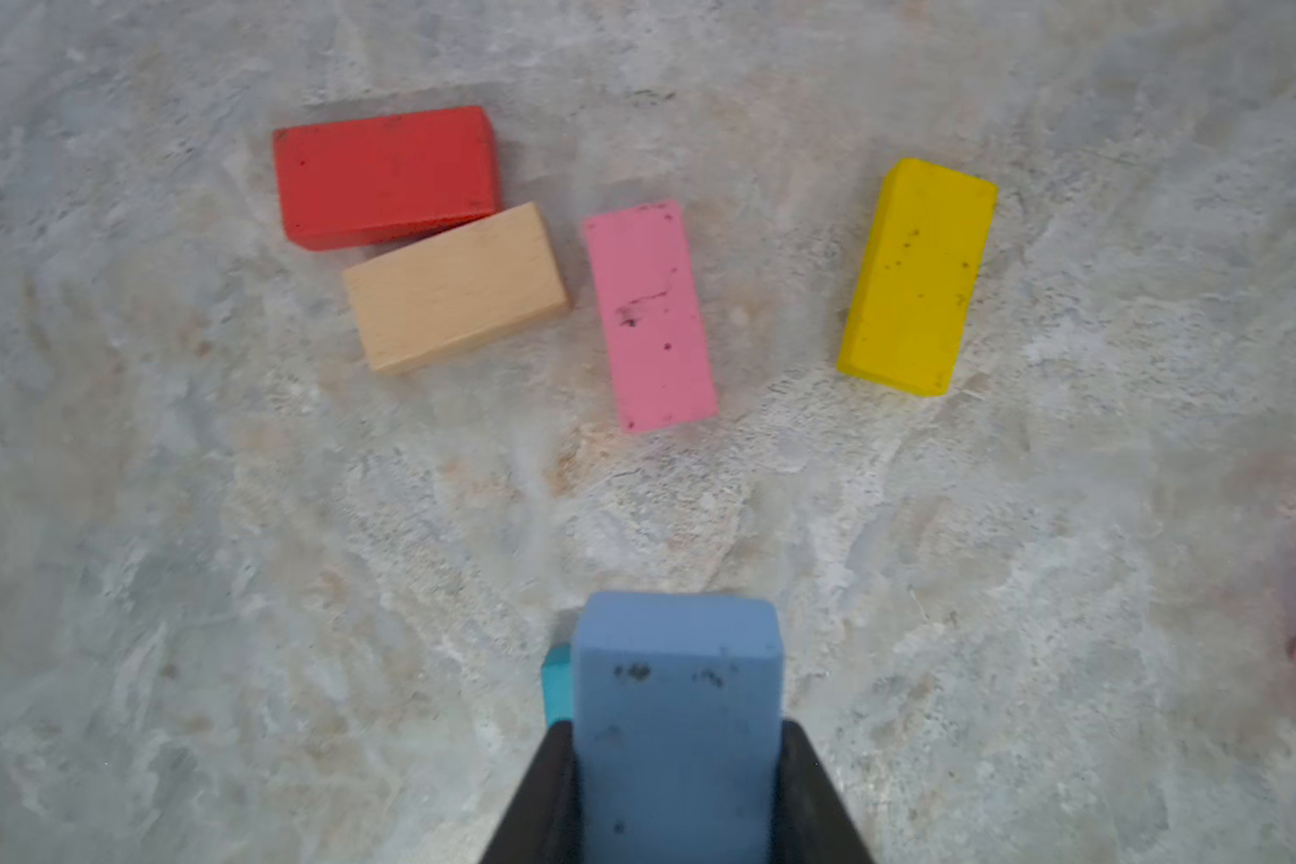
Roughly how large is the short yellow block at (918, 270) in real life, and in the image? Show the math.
Real span ~ 6.2 cm
Endpoints: (890, 385), (945, 168)
Span in the image = sqrt((945 - 890)**2 + (385 - 168)**2) = 224 px
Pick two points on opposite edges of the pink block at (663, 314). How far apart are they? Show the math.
Real span ~ 2.9 cm
Endpoints: (603, 326), (699, 307)
Span in the image = sqrt((699 - 603)**2 + (326 - 307)**2) = 98 px
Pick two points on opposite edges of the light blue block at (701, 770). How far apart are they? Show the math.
Real span ~ 2.6 cm
Endpoints: (579, 770), (774, 770)
Span in the image = 774 - 579 = 195 px
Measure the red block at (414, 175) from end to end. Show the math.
Real span ~ 6.3 cm
Endpoints: (280, 192), (496, 165)
Span in the image = sqrt((496 - 280)**2 + (192 - 165)**2) = 218 px
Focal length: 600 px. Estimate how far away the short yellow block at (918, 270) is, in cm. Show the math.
Distance = focal length * real span / span in the image = 600 * 6.2 / 224 = 16.6 cm
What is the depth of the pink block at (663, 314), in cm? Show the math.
Distance = focal length * real span / span in the image = 600 * 2.9 / 98 = 17.8 cm
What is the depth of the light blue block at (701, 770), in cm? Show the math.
Distance = focal length * real span / span in the image = 600 * 2.6 / 195 = 8.0 cm
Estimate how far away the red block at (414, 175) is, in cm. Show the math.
Distance = focal length * real span / span in the image = 600 * 6.3 / 218 = 17.3 cm
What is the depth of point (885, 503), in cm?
19.0
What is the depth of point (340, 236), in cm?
17.7
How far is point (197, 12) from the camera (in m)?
0.19
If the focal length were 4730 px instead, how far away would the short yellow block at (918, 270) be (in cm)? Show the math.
Distance = focal length * real span / span in the image = 4730 * 6.2 / 224 = 130.9 cm
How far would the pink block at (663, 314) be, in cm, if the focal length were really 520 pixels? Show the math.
Distance = focal length * real span / span in the image = 520 * 2.9 / 98 = 15.4 cm
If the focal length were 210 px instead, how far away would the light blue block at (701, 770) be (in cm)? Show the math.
Distance = focal length * real span / span in the image = 210 * 2.6 / 195 = 2.8 cm
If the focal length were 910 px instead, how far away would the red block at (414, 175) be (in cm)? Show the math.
Distance = focal length * real span / span in the image = 910 * 6.3 / 218 = 26.3 cm
